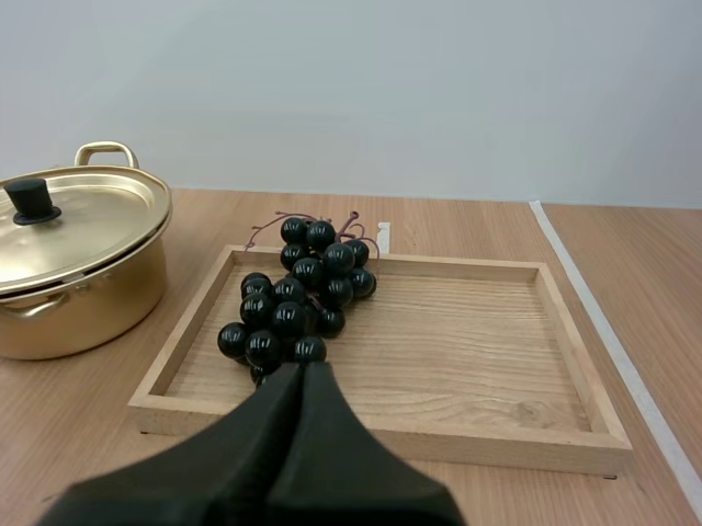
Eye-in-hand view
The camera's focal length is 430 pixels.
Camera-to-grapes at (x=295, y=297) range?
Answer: 10.0 inches
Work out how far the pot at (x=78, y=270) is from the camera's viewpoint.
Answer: 9.4 inches
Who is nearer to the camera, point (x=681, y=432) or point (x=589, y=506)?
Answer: point (x=589, y=506)
